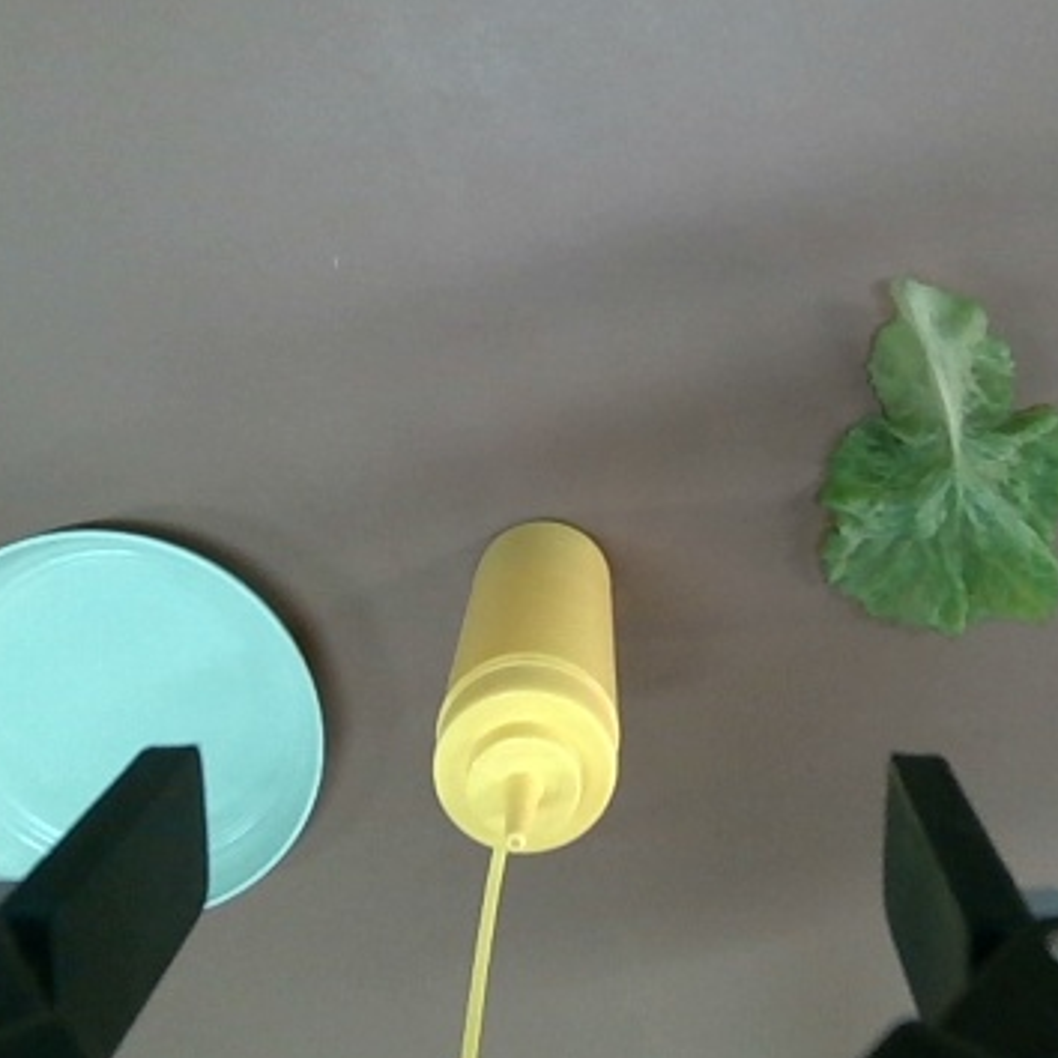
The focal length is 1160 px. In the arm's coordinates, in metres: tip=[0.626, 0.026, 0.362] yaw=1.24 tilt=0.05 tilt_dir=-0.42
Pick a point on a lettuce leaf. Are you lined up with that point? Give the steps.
Lettuce leaf: pixel (951, 473)
Spot straight below the gripper: (606, 355)
Offset right in the image ≈ 0.154 m
Offset up in the image ≈ -0.053 m
Image right, in the arm's axes = (cos(yaw), sin(yaw)) = (cos(1.24), sin(1.24)) = (0.325, 0.946)
Image up, in the arm's axes = (-sin(yaw), cos(yaw)) = (-0.946, 0.325)
Move = offset right × image right + offset up × image up = 0.154 × (0.325, 0.946) + (-0.053) × (-0.946, 0.325) = (0.100, 0.128) m
New position = tip + move = (0.626, 0.026) + (0.100, 0.128) = (0.726, 0.154) m
Distance to move = √(0.100² + 0.128²) = 0.162 m
Lined up (within 0.02 m)? 0.162 ≥ 0.02, so no
